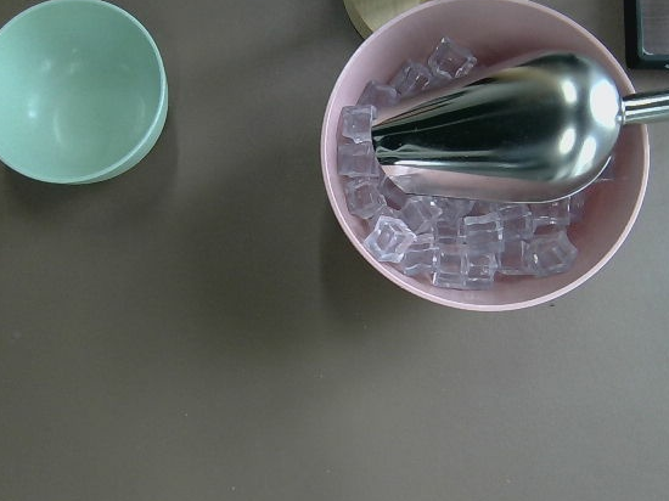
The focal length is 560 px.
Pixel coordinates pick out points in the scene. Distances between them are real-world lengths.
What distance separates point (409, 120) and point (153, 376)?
0.262 metres

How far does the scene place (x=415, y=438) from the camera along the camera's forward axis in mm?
411

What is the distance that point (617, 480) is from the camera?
403 mm

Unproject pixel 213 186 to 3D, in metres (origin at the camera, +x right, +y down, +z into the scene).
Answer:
(-0.094, -0.050, 0.440)

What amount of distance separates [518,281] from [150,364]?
0.273 m

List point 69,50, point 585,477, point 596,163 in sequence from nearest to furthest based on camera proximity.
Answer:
point 596,163
point 585,477
point 69,50

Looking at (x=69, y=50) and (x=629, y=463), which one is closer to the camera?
(x=629, y=463)

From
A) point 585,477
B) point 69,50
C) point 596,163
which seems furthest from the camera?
point 69,50

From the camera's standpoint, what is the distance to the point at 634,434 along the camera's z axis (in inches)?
16.02

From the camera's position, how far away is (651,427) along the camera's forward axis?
0.407m

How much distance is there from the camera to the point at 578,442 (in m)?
0.407

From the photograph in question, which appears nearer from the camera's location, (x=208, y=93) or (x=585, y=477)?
(x=585, y=477)

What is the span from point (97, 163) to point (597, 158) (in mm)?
351

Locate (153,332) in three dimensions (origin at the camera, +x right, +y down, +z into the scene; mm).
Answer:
(-136, 62, 426)

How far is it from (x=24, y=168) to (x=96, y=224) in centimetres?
6.5

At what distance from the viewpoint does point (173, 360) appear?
0.423m

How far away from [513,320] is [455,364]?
5.5cm

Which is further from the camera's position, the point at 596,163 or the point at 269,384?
the point at 269,384

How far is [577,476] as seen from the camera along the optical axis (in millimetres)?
404

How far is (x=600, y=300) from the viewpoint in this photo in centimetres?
42.0

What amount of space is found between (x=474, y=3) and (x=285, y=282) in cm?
23.2

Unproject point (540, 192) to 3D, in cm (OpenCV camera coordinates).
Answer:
(12.6, -3.5, 34.1)

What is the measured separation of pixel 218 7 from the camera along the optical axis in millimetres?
459
